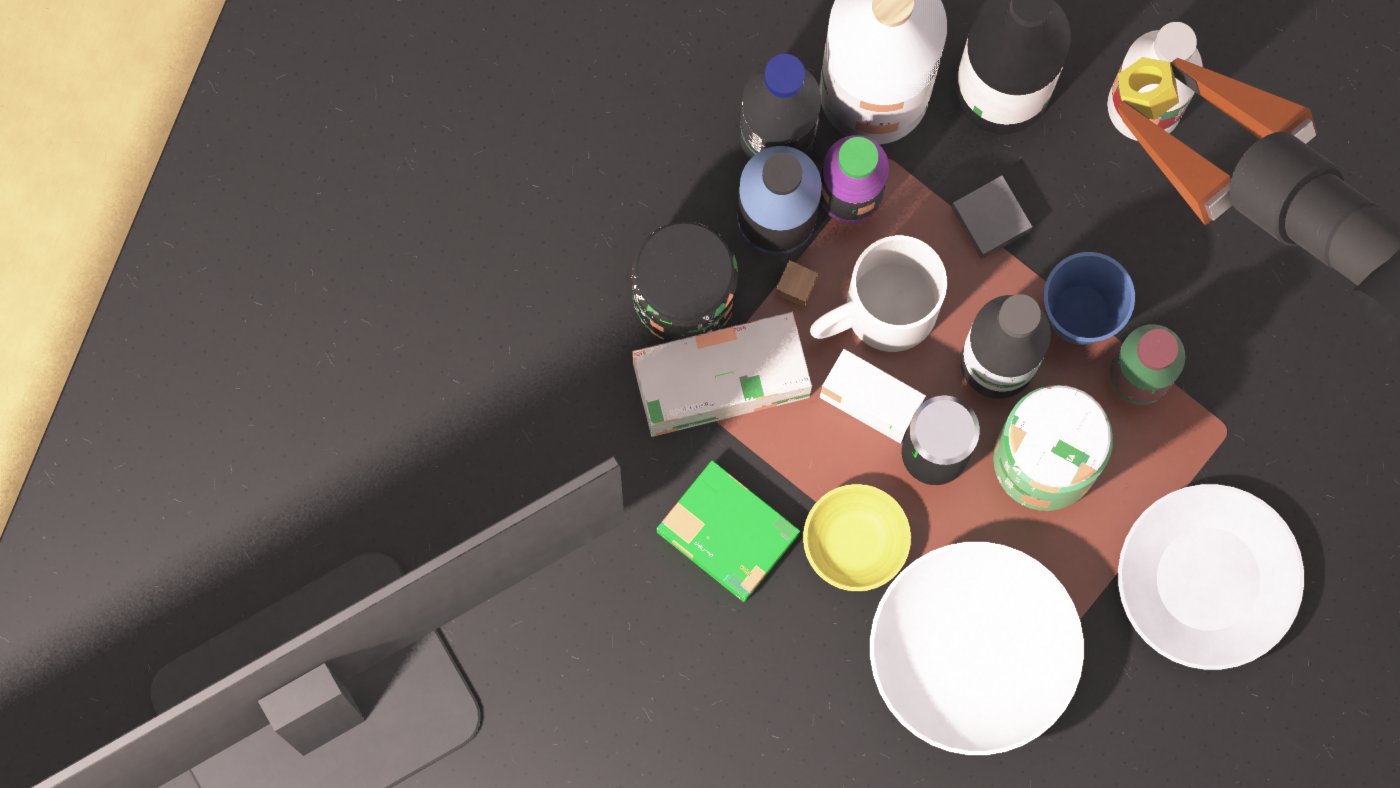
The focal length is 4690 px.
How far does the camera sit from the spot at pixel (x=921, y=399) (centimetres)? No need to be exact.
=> 362cm.
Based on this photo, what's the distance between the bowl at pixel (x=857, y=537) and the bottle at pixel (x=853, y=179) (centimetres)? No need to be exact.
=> Estimated: 29cm.
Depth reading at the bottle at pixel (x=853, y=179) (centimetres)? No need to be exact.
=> It's about 358cm away.
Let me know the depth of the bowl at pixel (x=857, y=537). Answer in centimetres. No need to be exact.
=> Its depth is about 367cm.
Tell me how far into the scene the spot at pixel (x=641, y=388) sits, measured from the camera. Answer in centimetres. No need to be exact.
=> Its depth is about 363cm.
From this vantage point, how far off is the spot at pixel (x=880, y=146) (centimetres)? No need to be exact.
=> The spot at pixel (x=880, y=146) sits about 361cm away.
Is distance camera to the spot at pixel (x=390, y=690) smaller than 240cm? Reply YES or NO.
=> NO
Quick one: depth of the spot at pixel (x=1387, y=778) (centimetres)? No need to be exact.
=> The spot at pixel (x=1387, y=778) sits about 365cm away.
